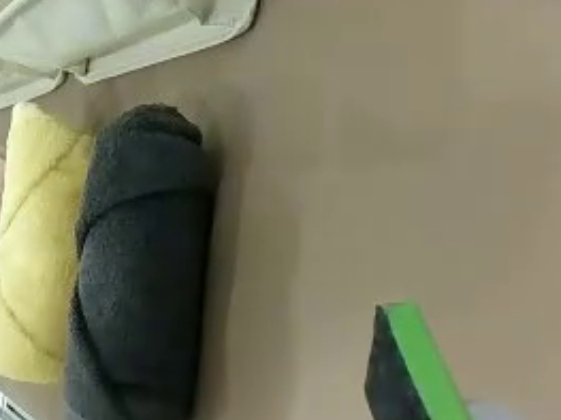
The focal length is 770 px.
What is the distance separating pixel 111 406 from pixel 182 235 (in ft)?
0.363

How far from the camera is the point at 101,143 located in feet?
1.546

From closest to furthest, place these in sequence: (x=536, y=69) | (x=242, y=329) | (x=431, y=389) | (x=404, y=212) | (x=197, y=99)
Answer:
(x=431, y=389) < (x=536, y=69) < (x=404, y=212) < (x=242, y=329) < (x=197, y=99)

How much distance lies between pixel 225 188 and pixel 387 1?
0.540 feet

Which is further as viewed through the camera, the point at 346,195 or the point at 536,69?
the point at 346,195

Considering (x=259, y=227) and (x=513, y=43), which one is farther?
(x=259, y=227)

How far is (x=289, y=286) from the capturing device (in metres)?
0.426

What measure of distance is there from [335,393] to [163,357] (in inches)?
4.75

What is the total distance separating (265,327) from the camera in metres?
0.437

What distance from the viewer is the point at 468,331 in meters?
0.326

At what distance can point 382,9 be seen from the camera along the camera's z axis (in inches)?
15.54

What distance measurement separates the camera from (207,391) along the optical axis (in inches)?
18.66

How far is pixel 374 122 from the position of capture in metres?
0.390

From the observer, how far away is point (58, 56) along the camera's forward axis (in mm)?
590

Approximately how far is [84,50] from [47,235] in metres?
0.149

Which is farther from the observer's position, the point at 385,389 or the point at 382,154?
the point at 382,154

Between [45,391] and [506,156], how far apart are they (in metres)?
0.501

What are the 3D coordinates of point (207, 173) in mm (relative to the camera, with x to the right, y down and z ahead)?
(-45, -22, 477)

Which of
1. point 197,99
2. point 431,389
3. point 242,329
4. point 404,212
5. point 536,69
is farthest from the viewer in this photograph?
point 197,99

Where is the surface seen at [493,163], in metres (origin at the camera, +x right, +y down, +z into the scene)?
(0.092, -0.019, 0.327)

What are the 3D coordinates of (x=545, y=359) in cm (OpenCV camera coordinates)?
(10.5, 6.0, 29.4)

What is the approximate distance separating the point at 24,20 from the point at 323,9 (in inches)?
8.94

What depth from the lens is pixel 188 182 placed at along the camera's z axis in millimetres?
461
